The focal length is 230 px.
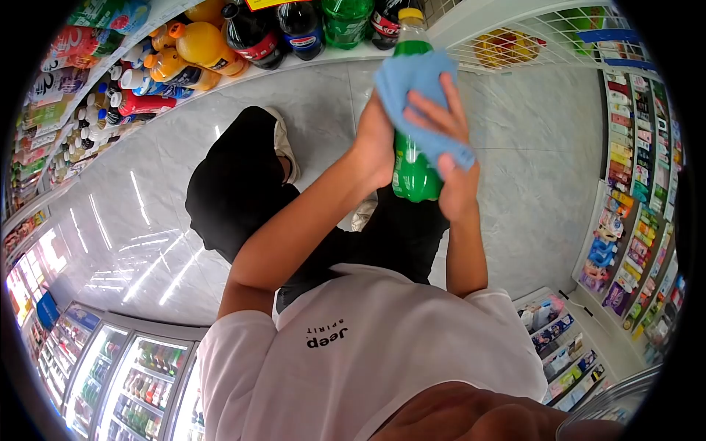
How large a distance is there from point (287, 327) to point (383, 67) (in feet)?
1.006

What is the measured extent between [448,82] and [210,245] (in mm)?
358

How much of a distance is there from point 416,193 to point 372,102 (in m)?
0.113

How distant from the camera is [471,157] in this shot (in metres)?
0.181

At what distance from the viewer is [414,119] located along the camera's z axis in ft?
0.608

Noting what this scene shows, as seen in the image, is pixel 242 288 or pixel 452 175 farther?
pixel 242 288

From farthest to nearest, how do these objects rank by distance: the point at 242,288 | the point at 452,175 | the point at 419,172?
the point at 242,288
the point at 419,172
the point at 452,175

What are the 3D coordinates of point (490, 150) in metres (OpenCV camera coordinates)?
(0.605, -0.306, 0.779)

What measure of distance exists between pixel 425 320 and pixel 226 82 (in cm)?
75.8

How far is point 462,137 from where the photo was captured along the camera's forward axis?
198mm

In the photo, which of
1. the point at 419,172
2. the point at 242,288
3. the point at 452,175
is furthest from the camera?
the point at 242,288

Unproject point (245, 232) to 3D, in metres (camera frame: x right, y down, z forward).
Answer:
(-0.135, 0.013, 0.279)

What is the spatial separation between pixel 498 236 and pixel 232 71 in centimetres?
129.0

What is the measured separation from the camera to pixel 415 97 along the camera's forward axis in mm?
180

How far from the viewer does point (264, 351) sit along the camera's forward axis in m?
0.202

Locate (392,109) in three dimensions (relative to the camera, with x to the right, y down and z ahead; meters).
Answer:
(0.042, -0.105, 0.189)

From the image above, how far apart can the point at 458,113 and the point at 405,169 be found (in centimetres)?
9.0

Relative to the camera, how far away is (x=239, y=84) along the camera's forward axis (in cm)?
59.2

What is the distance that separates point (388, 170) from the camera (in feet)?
0.828

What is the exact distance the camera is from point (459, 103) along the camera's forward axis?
190mm

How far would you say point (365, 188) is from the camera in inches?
10.14

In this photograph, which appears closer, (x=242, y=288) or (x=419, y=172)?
(x=419, y=172)
